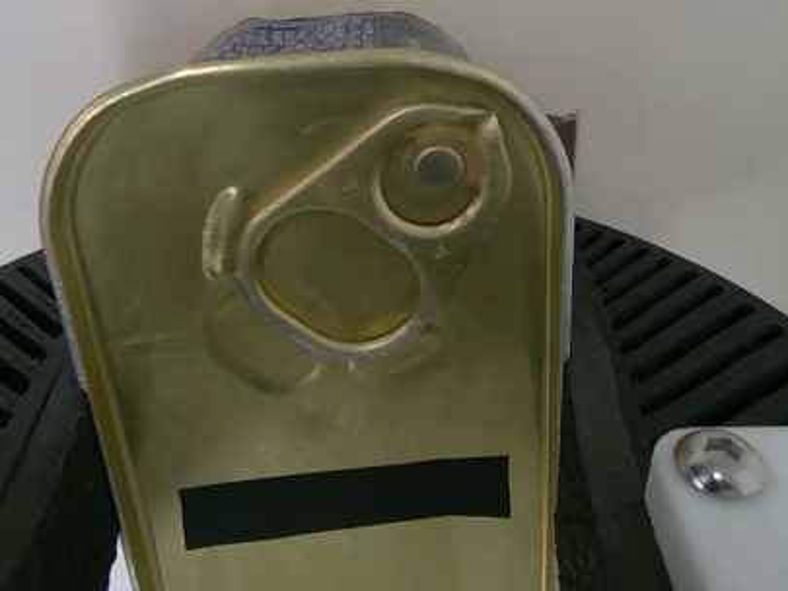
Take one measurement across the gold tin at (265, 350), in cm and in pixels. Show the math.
Actual span ≈ 5.3 cm
Edge pixels: (72, 350), (563, 350)
Span in pixels = 563 − 72 = 491 px
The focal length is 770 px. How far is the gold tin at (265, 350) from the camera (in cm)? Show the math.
Depth = focal length × actual span / span in pixels = 770 × 5.3 / 491 = 8.3 cm
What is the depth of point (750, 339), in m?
0.083
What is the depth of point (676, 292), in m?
0.093
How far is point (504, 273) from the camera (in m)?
0.082
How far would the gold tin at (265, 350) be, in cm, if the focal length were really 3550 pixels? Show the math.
Depth = focal length × actual span / span in pixels = 3550 × 5.3 / 491 = 38.3 cm
